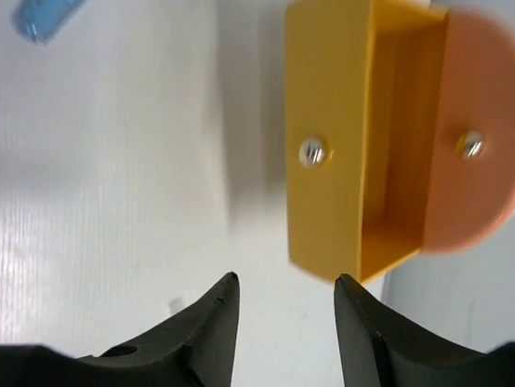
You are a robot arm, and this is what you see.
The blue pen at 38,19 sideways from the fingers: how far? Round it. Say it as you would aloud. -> Left by seventeen centimetres.
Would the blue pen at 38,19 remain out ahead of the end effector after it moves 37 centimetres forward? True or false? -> False.
